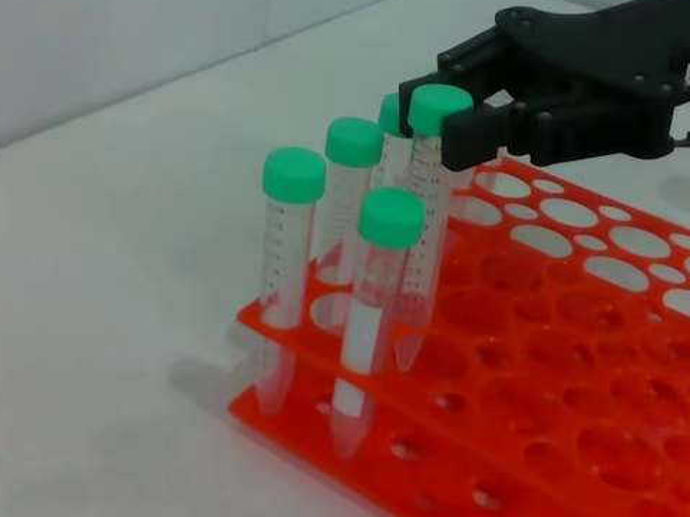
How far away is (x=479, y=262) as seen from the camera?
0.39 metres

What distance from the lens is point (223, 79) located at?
0.61 metres

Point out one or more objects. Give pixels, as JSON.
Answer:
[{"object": "tube", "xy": [432, 223]}]

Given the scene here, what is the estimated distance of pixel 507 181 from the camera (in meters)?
0.47

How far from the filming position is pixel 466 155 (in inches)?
11.60

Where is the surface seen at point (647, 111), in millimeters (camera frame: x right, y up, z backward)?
(103, 50, -295)

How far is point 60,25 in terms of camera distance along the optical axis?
1.607 feet

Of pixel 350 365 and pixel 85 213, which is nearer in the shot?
pixel 350 365

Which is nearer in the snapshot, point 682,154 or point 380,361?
point 380,361

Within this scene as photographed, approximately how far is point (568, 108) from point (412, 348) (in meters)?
0.10

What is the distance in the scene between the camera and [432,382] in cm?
30.3

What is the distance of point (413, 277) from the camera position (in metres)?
0.33

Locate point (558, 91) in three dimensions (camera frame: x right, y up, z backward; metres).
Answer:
(0.077, 0.060, -0.312)

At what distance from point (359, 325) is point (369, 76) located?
1.316 feet

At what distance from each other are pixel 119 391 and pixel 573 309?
0.633 ft

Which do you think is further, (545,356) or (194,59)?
(194,59)

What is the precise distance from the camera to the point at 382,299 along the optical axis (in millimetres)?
283

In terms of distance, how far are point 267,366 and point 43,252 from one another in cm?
14.7
